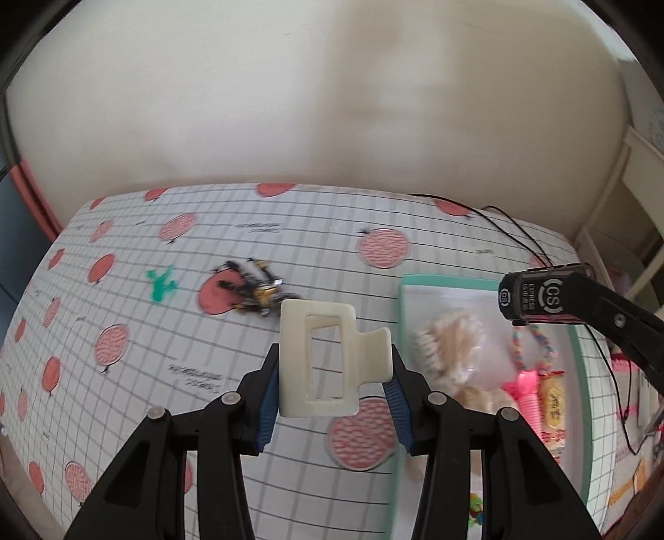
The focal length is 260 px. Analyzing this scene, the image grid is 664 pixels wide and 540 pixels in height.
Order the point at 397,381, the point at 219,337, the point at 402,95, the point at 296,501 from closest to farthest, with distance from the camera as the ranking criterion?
the point at 397,381, the point at 296,501, the point at 219,337, the point at 402,95

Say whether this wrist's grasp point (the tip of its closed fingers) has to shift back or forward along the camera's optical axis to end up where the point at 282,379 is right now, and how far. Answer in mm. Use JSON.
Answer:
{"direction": "back", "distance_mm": 35}

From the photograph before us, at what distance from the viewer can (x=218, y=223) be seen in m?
0.354

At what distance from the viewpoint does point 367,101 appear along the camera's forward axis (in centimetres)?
32.6

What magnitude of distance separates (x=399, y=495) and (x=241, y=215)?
0.401 metres

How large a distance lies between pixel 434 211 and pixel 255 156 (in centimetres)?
34.9

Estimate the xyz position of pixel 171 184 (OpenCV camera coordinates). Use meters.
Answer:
(-0.406, -0.255, 0.518)

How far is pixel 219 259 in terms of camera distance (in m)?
0.310

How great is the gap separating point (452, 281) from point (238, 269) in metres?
0.233

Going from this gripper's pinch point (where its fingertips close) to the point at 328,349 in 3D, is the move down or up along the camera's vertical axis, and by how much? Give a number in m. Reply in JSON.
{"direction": "down", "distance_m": 0.027}

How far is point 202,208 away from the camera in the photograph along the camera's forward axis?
1.257ft

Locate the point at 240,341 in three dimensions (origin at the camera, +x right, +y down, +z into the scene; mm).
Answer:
(-92, 58, 244)

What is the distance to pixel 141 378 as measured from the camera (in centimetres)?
21.4

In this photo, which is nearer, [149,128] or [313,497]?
[313,497]

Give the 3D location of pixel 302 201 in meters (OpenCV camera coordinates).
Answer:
(-0.043, -0.126, 0.372)

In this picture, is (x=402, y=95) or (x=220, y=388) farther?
(x=402, y=95)

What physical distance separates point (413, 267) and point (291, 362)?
9.08 inches

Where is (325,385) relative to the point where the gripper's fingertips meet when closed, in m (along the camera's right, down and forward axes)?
(-0.004, 0.056, 0.086)

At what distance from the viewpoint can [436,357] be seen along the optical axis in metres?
0.198

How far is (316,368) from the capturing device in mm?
227

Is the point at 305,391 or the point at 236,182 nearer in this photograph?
the point at 305,391

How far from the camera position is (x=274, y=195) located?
0.385 m

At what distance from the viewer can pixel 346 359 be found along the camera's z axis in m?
0.102

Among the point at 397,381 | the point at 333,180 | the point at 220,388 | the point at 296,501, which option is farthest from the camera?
the point at 333,180

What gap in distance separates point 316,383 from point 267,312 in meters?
0.089

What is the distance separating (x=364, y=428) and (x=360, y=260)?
18.7 cm

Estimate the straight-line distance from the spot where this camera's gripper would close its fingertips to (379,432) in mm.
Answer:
117
